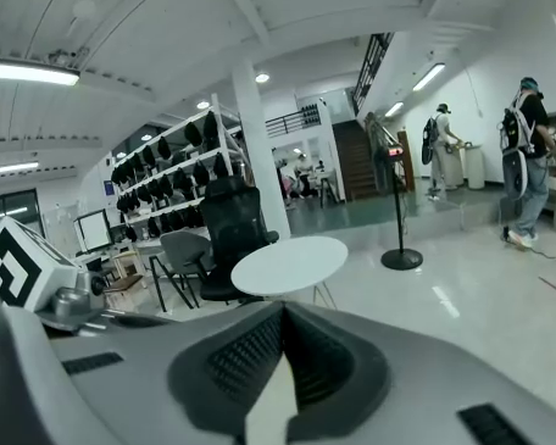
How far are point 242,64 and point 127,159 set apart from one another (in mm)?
1904

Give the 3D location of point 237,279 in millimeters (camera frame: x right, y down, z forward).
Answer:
(-157, 220, 686)

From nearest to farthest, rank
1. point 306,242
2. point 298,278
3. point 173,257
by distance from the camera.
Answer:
point 298,278
point 306,242
point 173,257

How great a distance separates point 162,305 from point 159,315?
11.4 cm

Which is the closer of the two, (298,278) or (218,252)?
(298,278)

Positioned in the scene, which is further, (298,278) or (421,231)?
(421,231)

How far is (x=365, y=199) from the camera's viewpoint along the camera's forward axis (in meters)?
3.48

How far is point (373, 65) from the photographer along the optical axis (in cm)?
338.6

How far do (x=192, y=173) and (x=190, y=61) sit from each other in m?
1.54

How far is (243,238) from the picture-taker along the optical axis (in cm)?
146.9

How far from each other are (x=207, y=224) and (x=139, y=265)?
68.39 inches

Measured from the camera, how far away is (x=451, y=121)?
2.54 m

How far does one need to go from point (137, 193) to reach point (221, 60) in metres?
2.00

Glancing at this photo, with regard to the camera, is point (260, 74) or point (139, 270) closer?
point (139, 270)

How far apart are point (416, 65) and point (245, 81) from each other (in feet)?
11.24

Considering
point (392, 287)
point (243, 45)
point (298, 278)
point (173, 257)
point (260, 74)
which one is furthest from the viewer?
point (260, 74)

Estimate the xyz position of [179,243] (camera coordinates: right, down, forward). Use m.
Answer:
(-0.785, 0.171, 1.384)

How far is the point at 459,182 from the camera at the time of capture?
258.2 cm

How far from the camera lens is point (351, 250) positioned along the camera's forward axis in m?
2.10

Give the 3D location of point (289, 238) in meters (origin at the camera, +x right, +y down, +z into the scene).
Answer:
(0.143, 0.198, 2.266)

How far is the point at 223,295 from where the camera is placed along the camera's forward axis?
1.05m

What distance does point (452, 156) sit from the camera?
2.46m

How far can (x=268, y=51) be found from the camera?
1.68 m
